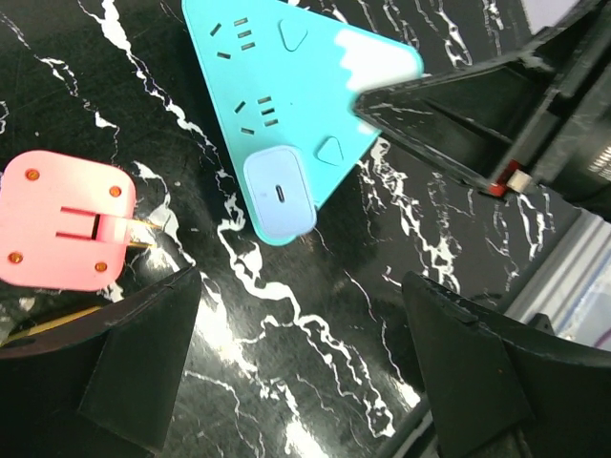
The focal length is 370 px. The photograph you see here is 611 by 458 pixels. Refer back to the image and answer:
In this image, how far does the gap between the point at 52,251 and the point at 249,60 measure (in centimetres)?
13.9

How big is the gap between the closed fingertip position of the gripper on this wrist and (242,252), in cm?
10.4

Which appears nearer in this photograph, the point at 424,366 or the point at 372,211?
the point at 424,366

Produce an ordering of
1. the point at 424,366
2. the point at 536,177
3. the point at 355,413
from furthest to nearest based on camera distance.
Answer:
1. the point at 355,413
2. the point at 536,177
3. the point at 424,366

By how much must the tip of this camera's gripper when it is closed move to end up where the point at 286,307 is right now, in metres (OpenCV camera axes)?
(-0.012, 0.034, 0.113)

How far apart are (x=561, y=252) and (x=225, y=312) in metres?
0.417

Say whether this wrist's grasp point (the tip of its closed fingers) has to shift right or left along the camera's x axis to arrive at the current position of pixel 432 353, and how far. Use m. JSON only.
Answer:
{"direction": "right", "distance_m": 0.041}

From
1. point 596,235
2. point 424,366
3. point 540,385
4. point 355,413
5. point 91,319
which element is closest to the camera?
point 540,385

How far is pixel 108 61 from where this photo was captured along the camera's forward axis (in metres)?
0.202

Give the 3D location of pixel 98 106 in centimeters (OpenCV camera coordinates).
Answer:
(-11.3, -6.9, 20.1)

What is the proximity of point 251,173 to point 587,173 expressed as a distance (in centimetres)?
16.9

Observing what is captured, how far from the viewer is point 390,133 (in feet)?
0.655

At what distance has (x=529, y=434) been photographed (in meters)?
0.067

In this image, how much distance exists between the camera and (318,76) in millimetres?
199

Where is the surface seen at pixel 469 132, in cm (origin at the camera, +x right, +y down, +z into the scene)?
(8.4, -5.2, 19.1)

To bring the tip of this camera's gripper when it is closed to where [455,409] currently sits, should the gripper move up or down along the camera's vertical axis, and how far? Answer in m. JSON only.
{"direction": "down", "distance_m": 0.027}

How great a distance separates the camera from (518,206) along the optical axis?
0.396m

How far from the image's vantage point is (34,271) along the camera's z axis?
17.6 centimetres

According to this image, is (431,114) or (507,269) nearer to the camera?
(431,114)

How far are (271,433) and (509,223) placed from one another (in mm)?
310

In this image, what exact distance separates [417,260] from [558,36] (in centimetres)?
19.2

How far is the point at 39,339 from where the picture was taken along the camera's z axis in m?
0.076

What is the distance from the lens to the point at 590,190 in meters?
0.193

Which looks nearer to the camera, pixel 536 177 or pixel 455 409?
pixel 455 409

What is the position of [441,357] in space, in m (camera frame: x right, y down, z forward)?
(0.039, 0.036, 0.107)

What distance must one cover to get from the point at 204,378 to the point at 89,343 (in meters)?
0.177

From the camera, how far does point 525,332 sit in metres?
0.086
